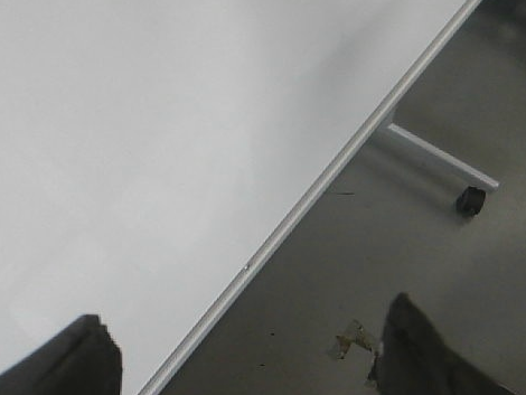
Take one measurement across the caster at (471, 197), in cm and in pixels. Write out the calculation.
Real size ~ 6.9 cm
Edge pixels: (463, 215), (476, 188)
Size in the image = sqrt((476 - 463)**2 + (215 - 188)**2) = 30 px
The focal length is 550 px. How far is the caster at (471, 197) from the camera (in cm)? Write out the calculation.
Distance from the camera = focal length * real size / size in the image = 550 * 6.9 / 30 = 126.5 cm
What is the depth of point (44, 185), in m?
0.359
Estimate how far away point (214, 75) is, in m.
0.427
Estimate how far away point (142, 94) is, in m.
0.391
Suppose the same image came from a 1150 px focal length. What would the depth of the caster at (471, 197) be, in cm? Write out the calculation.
Distance from the camera = focal length * real size / size in the image = 1150 * 6.9 / 30 = 264.5 cm
